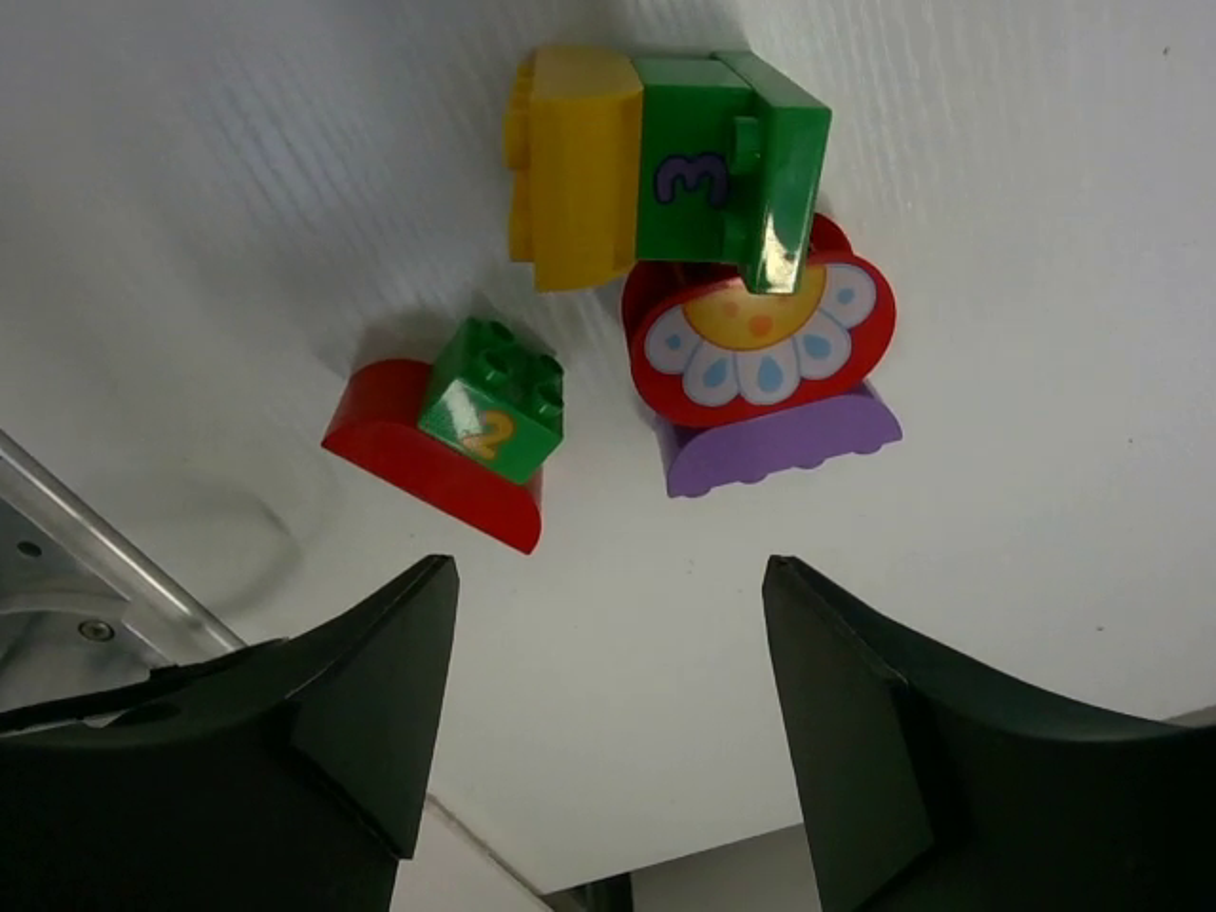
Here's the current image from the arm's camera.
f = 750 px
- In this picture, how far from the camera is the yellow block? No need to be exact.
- 5 inches
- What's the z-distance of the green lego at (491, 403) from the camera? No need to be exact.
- 7 inches
